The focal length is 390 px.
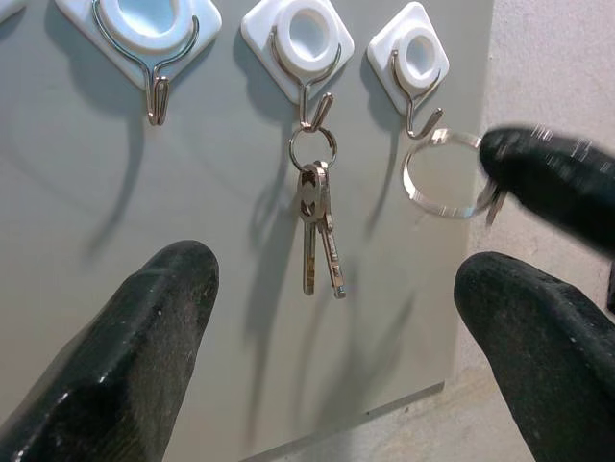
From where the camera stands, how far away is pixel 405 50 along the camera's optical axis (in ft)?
0.624

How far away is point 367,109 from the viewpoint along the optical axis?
193 mm

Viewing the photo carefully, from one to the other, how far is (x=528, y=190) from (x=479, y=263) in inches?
3.01

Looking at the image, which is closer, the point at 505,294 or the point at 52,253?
the point at 505,294

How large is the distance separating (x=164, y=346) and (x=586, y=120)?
0.366 meters

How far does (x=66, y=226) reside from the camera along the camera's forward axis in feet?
0.454

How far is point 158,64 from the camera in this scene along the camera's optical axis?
0.139 meters

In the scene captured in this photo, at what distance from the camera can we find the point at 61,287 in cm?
14.2

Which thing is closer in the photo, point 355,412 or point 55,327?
point 55,327

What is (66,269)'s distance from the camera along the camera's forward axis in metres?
0.141

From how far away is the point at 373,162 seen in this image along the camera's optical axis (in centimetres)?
20.1

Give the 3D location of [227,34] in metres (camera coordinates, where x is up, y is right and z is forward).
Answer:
(0.077, -0.033, 0.153)

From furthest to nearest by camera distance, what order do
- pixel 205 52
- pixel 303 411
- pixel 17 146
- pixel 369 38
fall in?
pixel 303 411 → pixel 369 38 → pixel 205 52 → pixel 17 146

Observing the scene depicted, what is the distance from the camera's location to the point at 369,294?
0.217 m

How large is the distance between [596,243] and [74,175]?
191 millimetres

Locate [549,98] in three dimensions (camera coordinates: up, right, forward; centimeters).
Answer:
(9.6, 17.3, 28.2)

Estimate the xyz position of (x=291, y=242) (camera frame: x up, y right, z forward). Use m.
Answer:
(-0.005, -0.009, 0.186)

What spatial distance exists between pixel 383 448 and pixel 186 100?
0.242m

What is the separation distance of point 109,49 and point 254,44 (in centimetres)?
5.4

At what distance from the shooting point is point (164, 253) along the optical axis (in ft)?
0.292

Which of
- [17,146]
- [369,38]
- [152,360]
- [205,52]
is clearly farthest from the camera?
[369,38]

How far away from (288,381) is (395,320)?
73 millimetres

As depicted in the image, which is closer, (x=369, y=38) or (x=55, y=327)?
(x=55, y=327)
